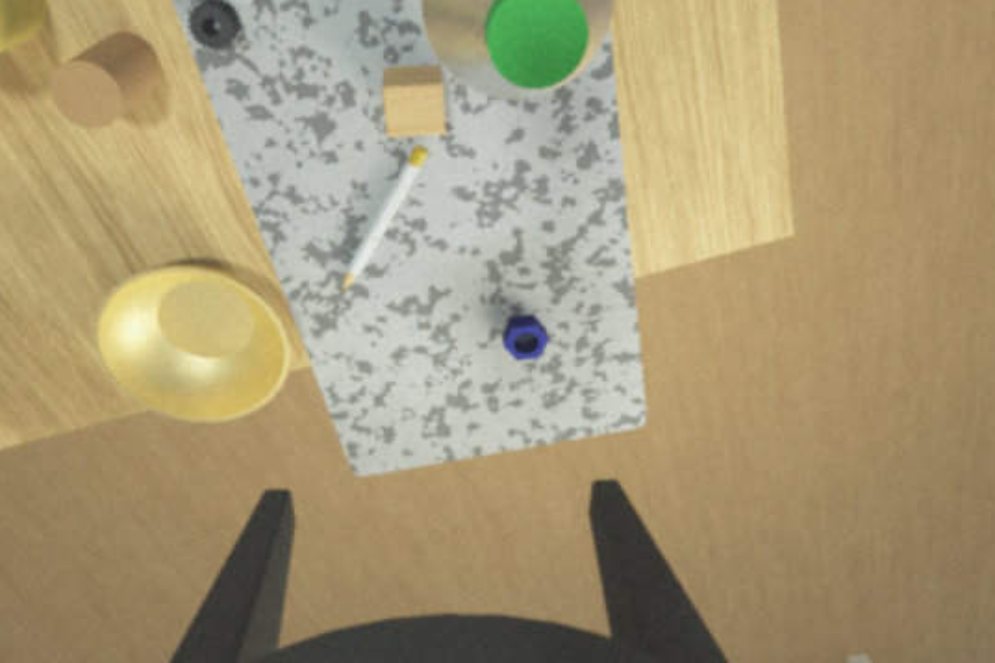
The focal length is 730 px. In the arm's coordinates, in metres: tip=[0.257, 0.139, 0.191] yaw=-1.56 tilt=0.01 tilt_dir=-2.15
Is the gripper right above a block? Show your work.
Block: pixel (414, 100)
Where the gripper would land: (430, 106)
Gap right in the picture: about -0.008 m
Gap up in the picture: about 0.003 m
Picture right, in the arm's axes = (cos(yaw), sin(yaw)) = (cos(-1.56), sin(-1.56)) = (0.011, -1.000)
Picture up, in the arm's axes = (-sin(yaw), cos(yaw)) = (1.000, 0.011)
Move = gap right * picture right + gap up * picture up = -0.008 * (0.011, -1.000) + 0.003 * (1.000, 0.011) = (0.003, 0.008) m
New position = tip + move = (0.257, 0.139) + (0.003, 0.008) = (0.260, 0.147) m
Length of the move = sqrt(0.003^2 + 0.008^2) = 0.009 m
Lined up (within 0.02 m)? 0.009 < 0.02, so yes
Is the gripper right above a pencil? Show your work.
Pencil: pixel (386, 213)
Where the gripper would land: (430, 106)
Gap right in the picture: about -0.027 m
Gap up in the picture: about -0.072 m
Picture right, in the arm's axes = (cos(yaw), sin(yaw)) = (cos(-1.56), sin(-1.56)) = (0.011, -1.000)
Picture up, in the arm's axes = (-sin(yaw), cos(yaw)) = (1.000, 0.011)
Move = gap right * picture right + gap up * picture up = -0.027 * (0.011, -1.000) + (-0.072) * (1.000, 0.011) = (-0.072, 0.026) m
New position = tip + move = (0.257, 0.139) + (-0.072, 0.026) = (0.185, 0.165) m
Length of the move = sqrt((-0.072)^2 + 0.026^2) = 0.077 m
Lined up (within 0.02 m)? 0.077 >= 0.02, so no
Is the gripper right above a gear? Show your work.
Gear: pixel (208, 30)
Where the gripper would land: (430, 106)
Gap right in the picture: about -0.110 m
Gap up in the picture: about 0.033 m
Picture right, in the arm's axes = (cos(yaw), sin(yaw)) = (cos(-1.56), sin(-1.56)) = (0.011, -1.000)
Picture up, in the arm's axes = (-sin(yaw), cos(yaw)) = (1.000, 0.011)
Move = gap right * picture right + gap up * picture up = -0.110 * (0.011, -1.000) + 0.033 * (1.000, 0.011) = (0.032, 0.110) m
New position = tip + move = (0.257, 0.139) + (0.032, 0.110) = (0.289, 0.249) m
Length of the move = sqrt(0.032^2 + 0.110^2) = 0.115 m
Lined up (within 0.02 m)? 0.115 >= 0.02, so no
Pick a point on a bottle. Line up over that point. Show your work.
Bottle: pixel (528, 10)
Where the gripper would land: (430, 106)
Gap right in the picture: about 0.029 m
Gap up in the picture: about 0.072 m
Picture right, in the arm's axes = (cos(yaw), sin(yaw)) = (cos(-1.56), sin(-1.56)) = (0.011, -1.000)
Picture up, in the arm's axes = (-sin(yaw), cos(yaw)) = (1.000, 0.011)
Move = gap right * picture right + gap up * picture up = 0.029 * (0.011, -1.000) + 0.072 * (1.000, 0.011) = (0.072, -0.028) m
New position = tip + move = (0.257, 0.139) + (0.072, -0.028) = (0.329, 0.111) m
Length of the move = sqrt(0.072^2 + (-0.028)^2) = 0.077 m
Lined up already (within 0.02 m)? 0.077 >= 0.02, so no
